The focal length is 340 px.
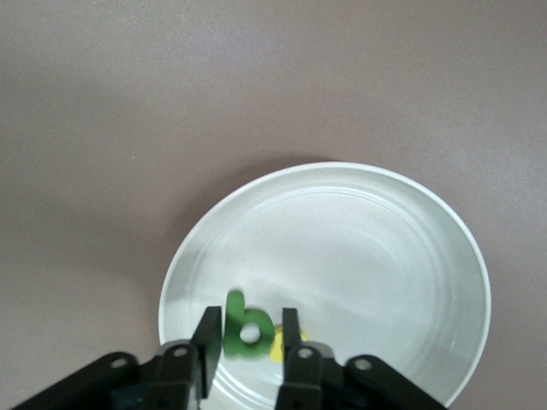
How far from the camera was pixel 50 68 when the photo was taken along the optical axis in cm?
18.7

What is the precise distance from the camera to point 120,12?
182 mm

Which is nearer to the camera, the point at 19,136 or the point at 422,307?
the point at 19,136

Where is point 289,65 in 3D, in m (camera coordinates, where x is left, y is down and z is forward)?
(-0.009, -0.079, 0.191)

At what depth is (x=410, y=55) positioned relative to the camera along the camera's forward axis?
0.192m

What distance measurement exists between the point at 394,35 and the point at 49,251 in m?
0.245

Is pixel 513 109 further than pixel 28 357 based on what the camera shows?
No

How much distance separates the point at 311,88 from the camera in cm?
19.4

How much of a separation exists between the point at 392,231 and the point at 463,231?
39 millimetres

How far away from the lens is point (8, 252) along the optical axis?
0.683 feet

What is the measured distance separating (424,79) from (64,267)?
24.9 cm

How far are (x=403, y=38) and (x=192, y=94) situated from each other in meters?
0.125

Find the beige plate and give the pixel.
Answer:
(386, 257)

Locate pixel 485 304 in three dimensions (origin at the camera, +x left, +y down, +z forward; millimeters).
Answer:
(-127, 60, 199)

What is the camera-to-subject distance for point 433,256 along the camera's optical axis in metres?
0.207

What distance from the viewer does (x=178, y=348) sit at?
0.392 ft

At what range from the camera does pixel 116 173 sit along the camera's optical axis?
20.0cm
